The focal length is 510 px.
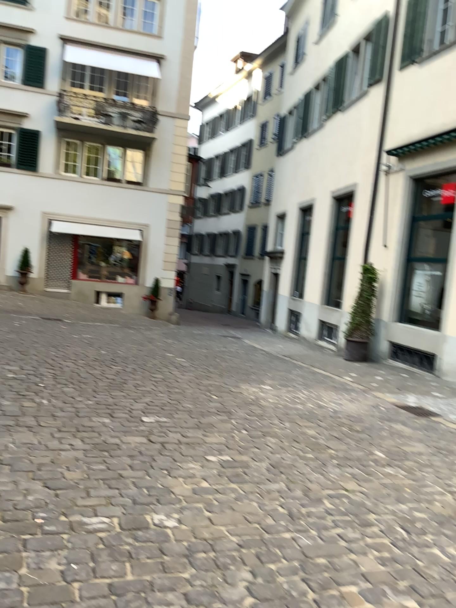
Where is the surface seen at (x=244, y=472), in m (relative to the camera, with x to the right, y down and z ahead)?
(0.12, 1.19, 3.44)

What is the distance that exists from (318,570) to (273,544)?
0.26 meters

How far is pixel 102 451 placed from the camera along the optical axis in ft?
11.5

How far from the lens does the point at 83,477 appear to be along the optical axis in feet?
9.92

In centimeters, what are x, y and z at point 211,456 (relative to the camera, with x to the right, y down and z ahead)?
(-11, 116, 369)

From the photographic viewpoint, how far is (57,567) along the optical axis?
2115 mm

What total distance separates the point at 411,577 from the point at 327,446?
6.21 ft

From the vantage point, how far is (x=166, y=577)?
7.09 feet

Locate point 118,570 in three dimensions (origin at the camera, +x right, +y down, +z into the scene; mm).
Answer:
(-462, 1161, 2158)

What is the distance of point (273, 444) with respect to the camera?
13.7ft

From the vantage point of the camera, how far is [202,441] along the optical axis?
400cm

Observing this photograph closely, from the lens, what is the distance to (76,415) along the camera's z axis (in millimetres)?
4250

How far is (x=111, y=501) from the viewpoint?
276cm

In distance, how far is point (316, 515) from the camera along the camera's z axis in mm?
2920

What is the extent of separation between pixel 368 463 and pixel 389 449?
0.55 m
